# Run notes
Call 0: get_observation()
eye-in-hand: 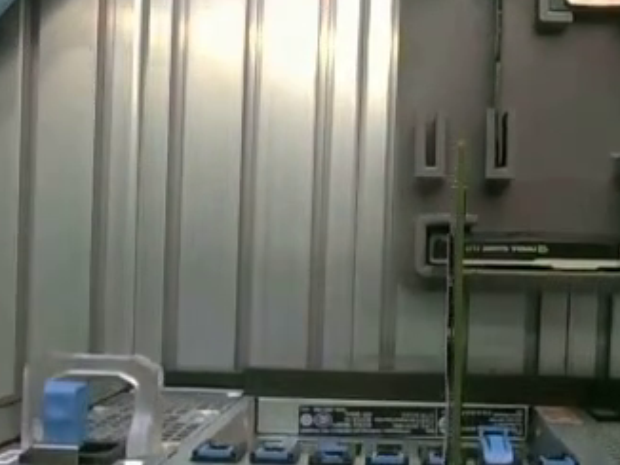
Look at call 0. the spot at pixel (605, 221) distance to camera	388mm
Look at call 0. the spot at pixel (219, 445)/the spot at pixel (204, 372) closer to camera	the spot at pixel (219, 445)
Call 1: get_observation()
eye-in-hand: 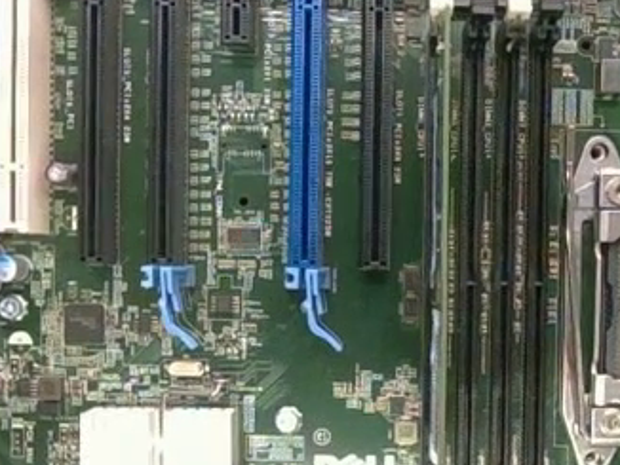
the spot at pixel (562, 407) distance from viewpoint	216mm
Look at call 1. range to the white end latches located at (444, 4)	208mm
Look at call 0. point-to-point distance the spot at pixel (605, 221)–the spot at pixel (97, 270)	277mm
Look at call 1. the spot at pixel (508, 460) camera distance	216mm
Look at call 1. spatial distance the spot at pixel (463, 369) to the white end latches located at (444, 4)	105mm
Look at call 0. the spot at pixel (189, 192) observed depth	423mm
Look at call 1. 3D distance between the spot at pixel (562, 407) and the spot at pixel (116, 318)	137mm
